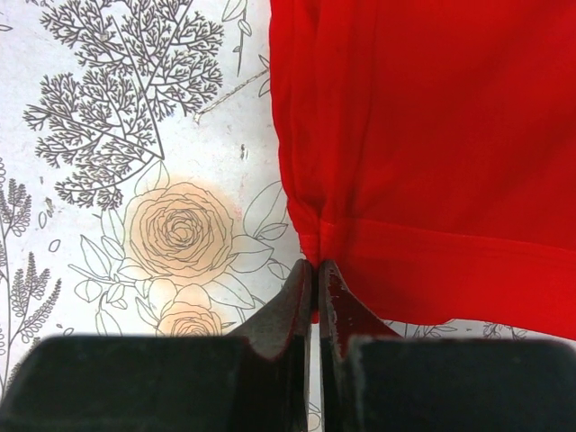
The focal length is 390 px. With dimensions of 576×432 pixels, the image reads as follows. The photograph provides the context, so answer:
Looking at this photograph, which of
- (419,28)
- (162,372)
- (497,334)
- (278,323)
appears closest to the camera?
(162,372)

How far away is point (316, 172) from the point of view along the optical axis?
0.470ft

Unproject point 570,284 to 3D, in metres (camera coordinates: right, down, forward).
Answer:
(0.118, 0.029, 0.153)

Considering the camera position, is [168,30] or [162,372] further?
[168,30]

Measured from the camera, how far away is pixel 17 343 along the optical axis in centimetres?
15.6

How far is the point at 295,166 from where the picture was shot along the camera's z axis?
0.142m

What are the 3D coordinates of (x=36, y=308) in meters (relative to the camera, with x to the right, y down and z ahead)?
(-0.095, 0.035, 0.154)

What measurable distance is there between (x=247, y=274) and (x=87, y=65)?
9.3 centimetres

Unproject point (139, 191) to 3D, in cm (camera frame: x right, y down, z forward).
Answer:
(-5.5, -0.9, 14.8)

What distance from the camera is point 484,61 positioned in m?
0.135

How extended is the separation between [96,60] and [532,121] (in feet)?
0.521

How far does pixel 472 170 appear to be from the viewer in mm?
143

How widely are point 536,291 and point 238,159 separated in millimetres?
133

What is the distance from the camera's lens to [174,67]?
0.462 ft

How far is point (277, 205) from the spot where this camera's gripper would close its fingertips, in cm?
2.8

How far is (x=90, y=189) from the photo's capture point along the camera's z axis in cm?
14.7

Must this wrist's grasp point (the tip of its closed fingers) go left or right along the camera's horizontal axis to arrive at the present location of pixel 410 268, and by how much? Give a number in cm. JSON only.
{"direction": "right", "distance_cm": 3.8}

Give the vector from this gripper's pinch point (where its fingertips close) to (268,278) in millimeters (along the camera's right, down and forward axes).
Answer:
(-18, 5, 7)

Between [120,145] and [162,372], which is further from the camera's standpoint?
[120,145]

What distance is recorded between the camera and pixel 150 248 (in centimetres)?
15.2

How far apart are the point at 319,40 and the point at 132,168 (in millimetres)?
81

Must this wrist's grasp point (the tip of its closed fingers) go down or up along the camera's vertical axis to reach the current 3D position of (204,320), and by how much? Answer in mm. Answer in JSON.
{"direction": "down", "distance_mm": 22}

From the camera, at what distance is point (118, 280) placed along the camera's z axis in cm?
15.4

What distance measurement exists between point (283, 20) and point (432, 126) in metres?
0.065

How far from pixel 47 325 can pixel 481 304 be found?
17.4 cm

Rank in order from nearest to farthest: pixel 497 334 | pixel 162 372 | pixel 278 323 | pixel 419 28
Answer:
pixel 162 372 < pixel 278 323 < pixel 419 28 < pixel 497 334

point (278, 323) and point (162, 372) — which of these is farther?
point (278, 323)
